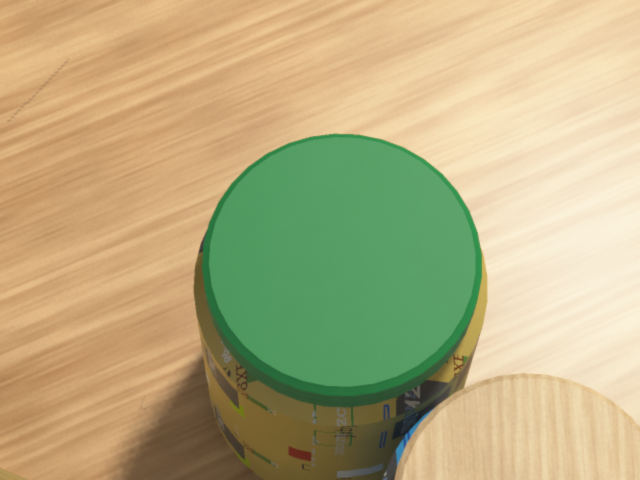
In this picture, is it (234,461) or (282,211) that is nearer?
(282,211)

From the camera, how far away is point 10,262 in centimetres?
60.9

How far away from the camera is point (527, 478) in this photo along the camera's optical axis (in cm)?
47.1

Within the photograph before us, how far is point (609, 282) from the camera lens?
0.608 meters

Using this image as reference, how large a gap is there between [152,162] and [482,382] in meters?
0.186

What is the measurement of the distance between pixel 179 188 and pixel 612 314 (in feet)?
0.508

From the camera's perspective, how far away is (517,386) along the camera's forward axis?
48.0cm

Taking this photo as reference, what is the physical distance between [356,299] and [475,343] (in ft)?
0.130

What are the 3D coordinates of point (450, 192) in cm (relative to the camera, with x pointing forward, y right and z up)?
(49.3, 3.6, 1.3)

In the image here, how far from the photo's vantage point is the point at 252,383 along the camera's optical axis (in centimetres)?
49.1

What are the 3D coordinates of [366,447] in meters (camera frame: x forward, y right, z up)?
(0.514, 0.013, -0.060)

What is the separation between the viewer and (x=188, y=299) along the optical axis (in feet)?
1.983

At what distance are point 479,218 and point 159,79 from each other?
12.4cm

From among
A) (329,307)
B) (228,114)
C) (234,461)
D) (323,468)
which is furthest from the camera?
(228,114)

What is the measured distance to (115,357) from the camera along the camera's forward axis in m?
0.597

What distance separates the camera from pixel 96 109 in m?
0.630

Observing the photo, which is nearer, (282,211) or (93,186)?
(282,211)
